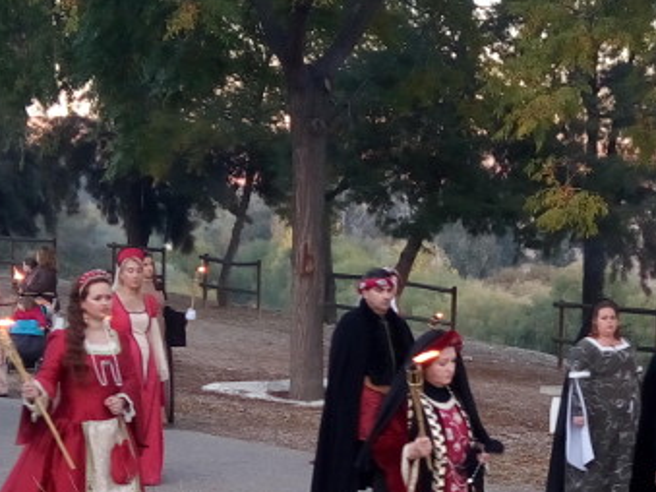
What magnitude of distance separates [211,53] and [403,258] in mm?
11228

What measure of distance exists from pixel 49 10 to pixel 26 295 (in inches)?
244

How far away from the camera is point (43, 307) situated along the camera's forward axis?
1586 cm

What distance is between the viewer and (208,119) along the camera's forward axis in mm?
25804

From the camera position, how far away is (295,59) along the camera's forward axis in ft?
56.6

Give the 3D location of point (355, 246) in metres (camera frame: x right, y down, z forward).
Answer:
(0.93, 0.04, 59.95)

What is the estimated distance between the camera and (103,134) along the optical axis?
114 ft

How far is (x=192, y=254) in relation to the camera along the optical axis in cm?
3922

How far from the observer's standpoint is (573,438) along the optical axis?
11.6 meters

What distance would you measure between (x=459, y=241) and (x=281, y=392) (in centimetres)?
4185

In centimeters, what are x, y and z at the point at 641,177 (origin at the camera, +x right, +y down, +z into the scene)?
(457, -99, 2561)

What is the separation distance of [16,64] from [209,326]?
7.71 metres

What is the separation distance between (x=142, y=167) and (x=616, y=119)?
7.29 meters

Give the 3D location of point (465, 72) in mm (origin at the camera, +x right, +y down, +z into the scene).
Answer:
(1503, -1886, 19310)

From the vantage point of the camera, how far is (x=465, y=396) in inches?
299

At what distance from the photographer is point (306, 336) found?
1785 cm

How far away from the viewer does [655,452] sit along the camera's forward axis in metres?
8.55

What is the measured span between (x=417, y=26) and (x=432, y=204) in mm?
7152
